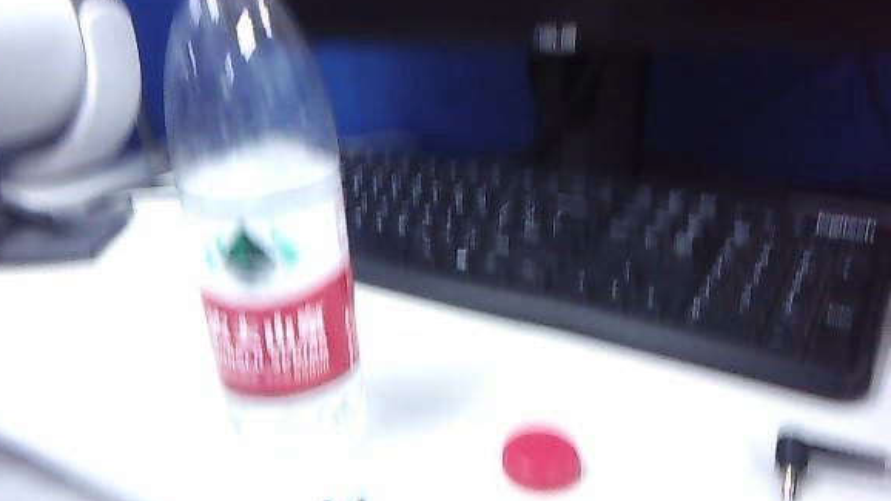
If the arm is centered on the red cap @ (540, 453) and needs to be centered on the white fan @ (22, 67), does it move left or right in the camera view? left
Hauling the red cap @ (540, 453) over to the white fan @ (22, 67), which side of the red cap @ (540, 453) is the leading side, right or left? left
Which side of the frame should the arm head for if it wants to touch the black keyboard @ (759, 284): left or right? right
